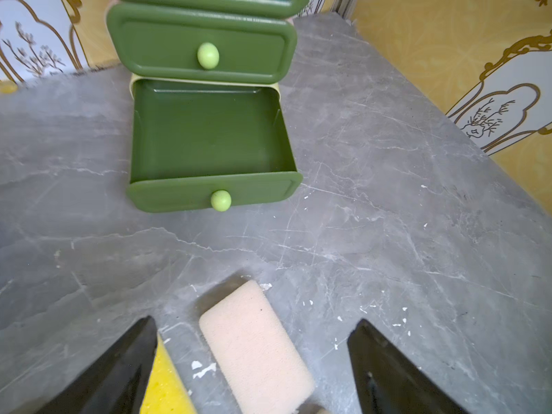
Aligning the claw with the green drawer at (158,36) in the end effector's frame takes 9.2 centimetres left and 12.1 centimetres up.
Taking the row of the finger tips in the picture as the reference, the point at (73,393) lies below it.
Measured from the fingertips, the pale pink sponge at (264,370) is 16.8 centimetres away.
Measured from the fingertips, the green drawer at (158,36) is 26.4 centimetres away.
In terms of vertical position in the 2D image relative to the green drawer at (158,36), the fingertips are further down.
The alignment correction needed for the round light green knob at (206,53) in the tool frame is 4.5 centimetres left and 10.7 centimetres up.
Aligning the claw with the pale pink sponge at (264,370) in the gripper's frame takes 1.4 centimetres right and 15.3 centimetres down.
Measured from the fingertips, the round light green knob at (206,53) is 25.1 centimetres away.
